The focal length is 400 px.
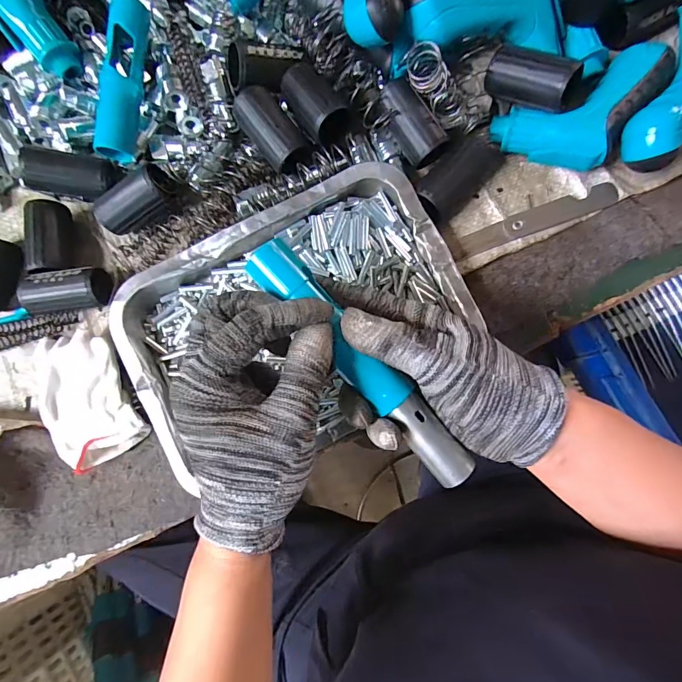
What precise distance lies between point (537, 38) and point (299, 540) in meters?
0.550

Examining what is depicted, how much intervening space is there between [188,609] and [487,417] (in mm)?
190

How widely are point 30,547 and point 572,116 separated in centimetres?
55.8

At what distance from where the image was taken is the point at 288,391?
20.1cm

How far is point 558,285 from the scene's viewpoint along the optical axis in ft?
1.082

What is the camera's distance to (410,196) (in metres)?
0.319

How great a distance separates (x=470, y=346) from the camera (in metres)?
0.207

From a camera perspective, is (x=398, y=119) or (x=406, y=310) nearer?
(x=406, y=310)

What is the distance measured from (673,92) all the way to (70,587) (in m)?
1.204

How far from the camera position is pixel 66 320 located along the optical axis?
14.18 inches

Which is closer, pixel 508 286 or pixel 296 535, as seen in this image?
pixel 508 286

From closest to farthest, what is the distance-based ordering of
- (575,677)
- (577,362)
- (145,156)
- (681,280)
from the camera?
(575,677), (145,156), (577,362), (681,280)

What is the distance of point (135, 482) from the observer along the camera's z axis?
1.094 feet

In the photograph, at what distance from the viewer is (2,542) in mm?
334

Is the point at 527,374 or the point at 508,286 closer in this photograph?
the point at 527,374

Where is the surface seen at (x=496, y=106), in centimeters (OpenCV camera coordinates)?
(13.4, -20.2, 34.9)

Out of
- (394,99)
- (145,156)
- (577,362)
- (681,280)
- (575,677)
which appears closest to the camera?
(575,677)

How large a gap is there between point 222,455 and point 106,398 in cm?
18.7

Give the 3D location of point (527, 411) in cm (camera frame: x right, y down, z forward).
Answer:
(9.3, 3.5, 20.2)

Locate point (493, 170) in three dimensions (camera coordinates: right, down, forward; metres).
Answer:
(0.132, -0.147, 0.348)

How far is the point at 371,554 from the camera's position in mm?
404

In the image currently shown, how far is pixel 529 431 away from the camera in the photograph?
210 mm

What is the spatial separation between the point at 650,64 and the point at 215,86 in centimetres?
35.3
